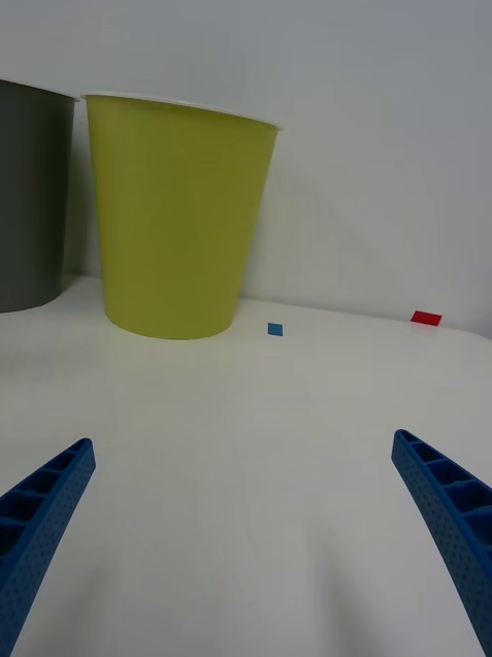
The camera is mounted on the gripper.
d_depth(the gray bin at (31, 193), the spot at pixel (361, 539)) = 17.0 cm
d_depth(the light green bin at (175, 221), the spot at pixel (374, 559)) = 15.6 cm
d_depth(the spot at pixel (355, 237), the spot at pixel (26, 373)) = 22.9 cm
